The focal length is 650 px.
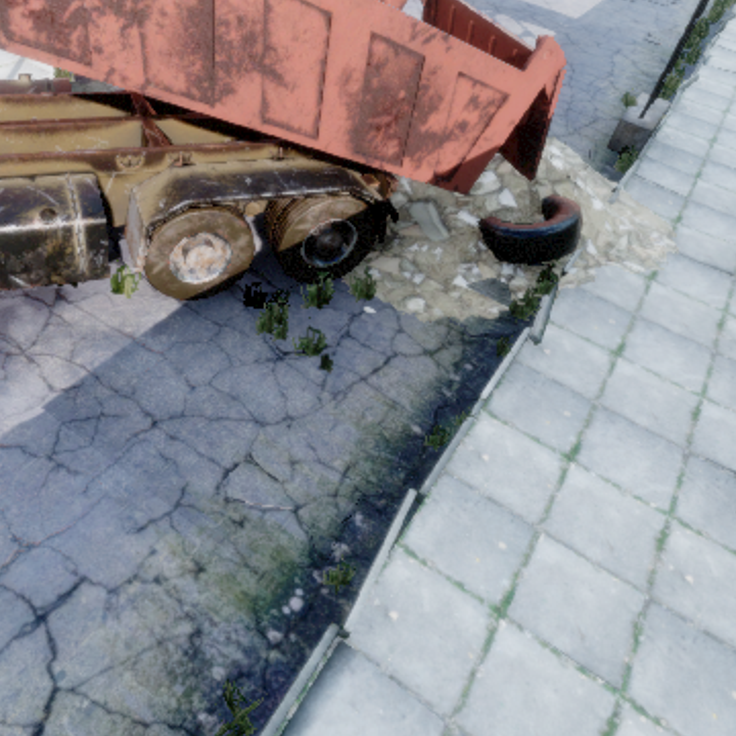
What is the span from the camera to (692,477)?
7.41 metres

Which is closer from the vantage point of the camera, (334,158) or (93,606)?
(93,606)

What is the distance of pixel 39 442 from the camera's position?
5.82 meters

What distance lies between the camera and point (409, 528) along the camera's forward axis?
618cm

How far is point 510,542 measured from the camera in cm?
634

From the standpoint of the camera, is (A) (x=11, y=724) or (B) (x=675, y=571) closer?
(A) (x=11, y=724)

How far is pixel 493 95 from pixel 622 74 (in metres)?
10.9

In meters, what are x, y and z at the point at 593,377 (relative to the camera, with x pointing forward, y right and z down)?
(8.17, 2.60, 0.07)

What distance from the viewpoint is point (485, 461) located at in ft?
22.7

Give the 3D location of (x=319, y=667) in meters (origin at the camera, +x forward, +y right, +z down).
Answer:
(5.18, -0.40, 2.25)

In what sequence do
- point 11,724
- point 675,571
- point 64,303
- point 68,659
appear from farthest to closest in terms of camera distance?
point 64,303 → point 675,571 → point 68,659 → point 11,724

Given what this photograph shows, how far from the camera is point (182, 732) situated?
4645 millimetres

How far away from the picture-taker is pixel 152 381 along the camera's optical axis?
6.60 metres

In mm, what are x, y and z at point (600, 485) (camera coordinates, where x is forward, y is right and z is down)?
(7050, 2262, 1138)

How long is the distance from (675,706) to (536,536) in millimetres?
1545

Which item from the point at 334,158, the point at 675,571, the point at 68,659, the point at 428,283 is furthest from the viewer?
the point at 428,283

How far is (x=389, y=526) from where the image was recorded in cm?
614

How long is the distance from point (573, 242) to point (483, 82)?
298cm

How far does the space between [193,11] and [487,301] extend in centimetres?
511

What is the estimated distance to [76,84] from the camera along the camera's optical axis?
1041 centimetres

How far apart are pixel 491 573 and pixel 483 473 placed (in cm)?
105

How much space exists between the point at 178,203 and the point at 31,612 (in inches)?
154

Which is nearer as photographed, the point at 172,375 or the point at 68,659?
the point at 68,659
